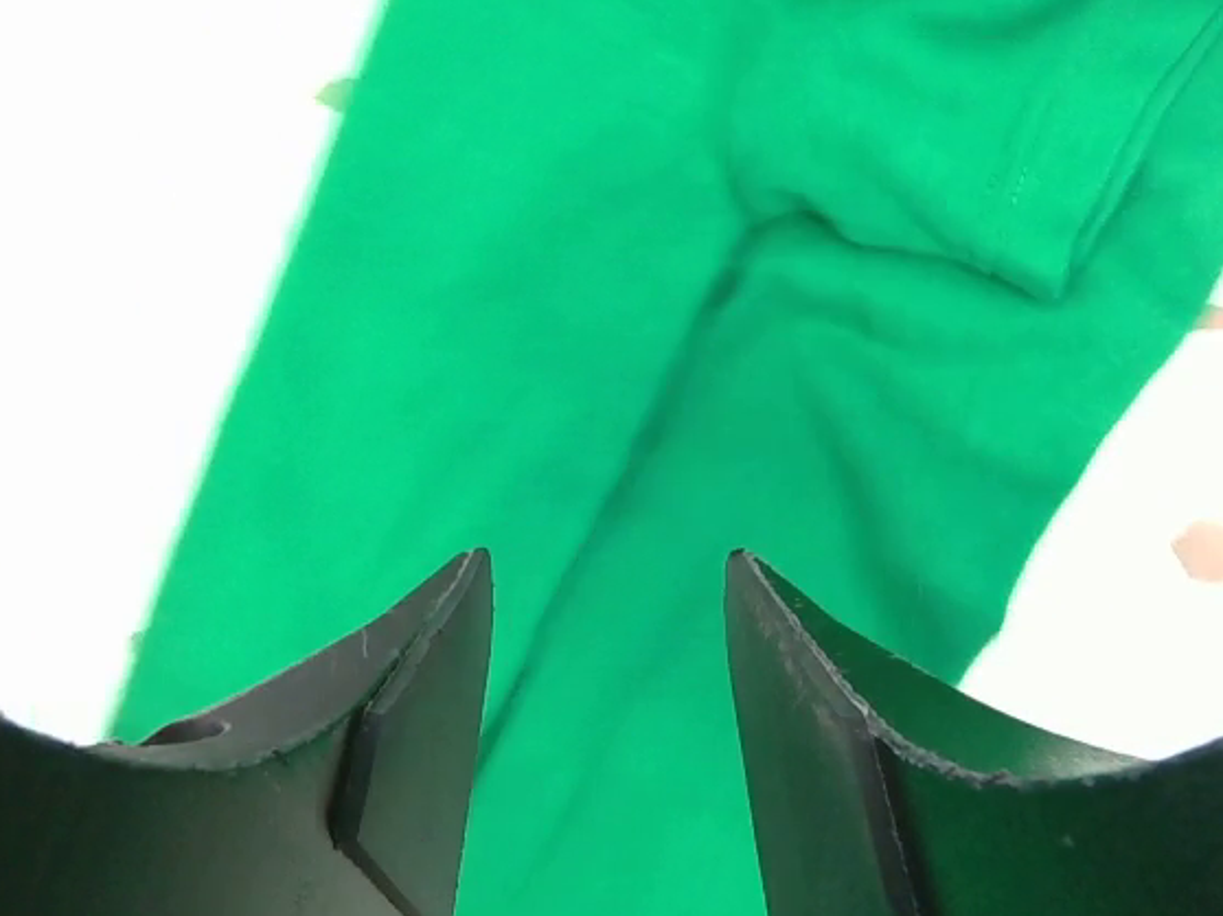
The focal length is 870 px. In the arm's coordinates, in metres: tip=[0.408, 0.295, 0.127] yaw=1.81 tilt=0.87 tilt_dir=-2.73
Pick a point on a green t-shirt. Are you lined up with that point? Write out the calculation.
Green t-shirt: at (787, 246)
Going straight down, the gripper lands at: (673, 529)
Offset right in the image ≈ 0.030 m
Offset up in the image ≈ 0.073 m
Image right, in the arm's axes = (cos(yaw), sin(yaw)) = (cos(1.81), sin(1.81)) = (-0.237, 0.972)
Image up, in the arm's axes = (-sin(yaw), cos(yaw)) = (-0.972, -0.237)
Move = offset right * image right + offset up * image up = 0.030 * (-0.237, 0.972) + 0.073 * (-0.972, -0.237) = (-0.078, 0.012) m
Target = tip + move = (0.408, 0.295) + (-0.078, 0.012) = (0.330, 0.307) m
Length of the move = sqrt((-0.078)^2 + 0.012^2) = 0.079 m
Lined up (within 0.02 m)? 0.079 >= 0.02, so no
